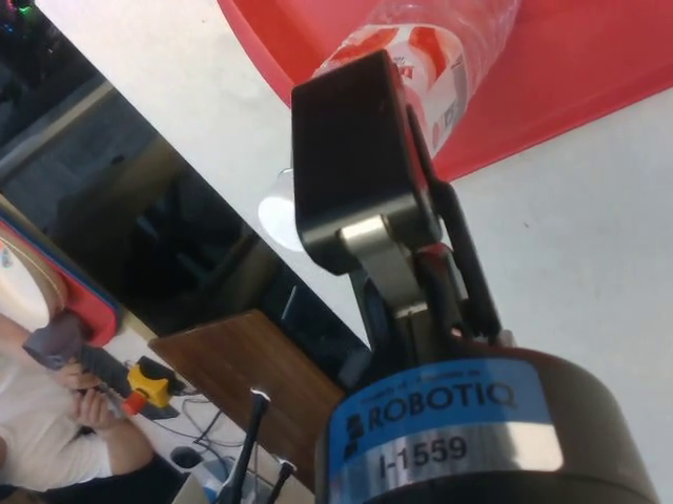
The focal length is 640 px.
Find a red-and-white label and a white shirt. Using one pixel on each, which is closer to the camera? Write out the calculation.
Red-and-white label: at (426, 53), depth ≈ 29.1 cm
White shirt: at (47, 456), depth ≈ 165.1 cm
Compare the depths: 29.1 < 165.1
Closer: red-and-white label
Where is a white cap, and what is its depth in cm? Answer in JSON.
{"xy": [274, 212], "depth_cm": 26.1}
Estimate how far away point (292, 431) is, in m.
1.152
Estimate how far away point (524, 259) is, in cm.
53.8
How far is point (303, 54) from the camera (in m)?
0.478
